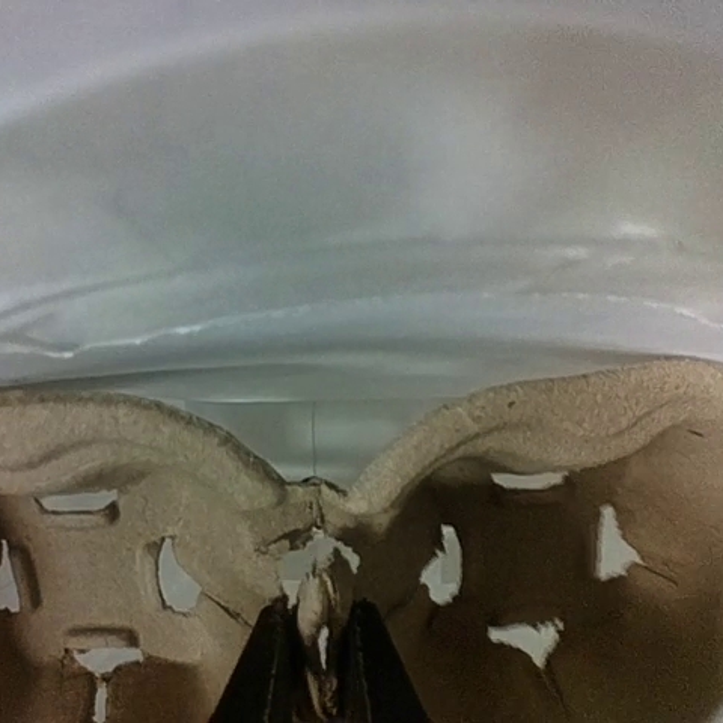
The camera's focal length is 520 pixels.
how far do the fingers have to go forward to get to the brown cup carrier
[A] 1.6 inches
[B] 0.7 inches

A

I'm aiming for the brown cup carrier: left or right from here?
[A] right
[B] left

A

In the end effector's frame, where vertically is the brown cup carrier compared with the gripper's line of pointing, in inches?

up by 0.5 inches

